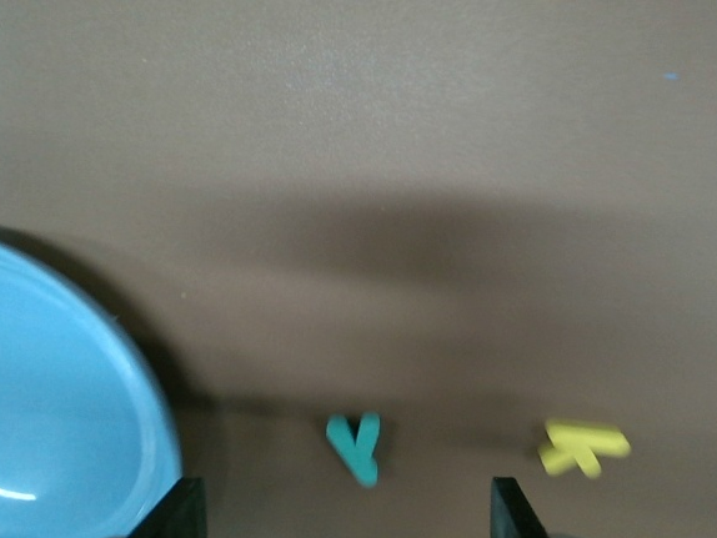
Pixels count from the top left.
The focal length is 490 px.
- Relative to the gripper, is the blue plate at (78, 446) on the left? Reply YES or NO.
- YES
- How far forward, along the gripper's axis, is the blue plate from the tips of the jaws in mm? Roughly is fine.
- 58 mm
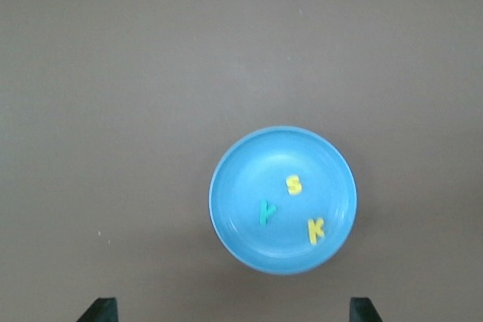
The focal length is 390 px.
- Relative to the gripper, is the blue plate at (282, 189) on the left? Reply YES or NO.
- NO
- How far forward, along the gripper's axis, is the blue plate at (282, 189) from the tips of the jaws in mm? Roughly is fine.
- 381 mm
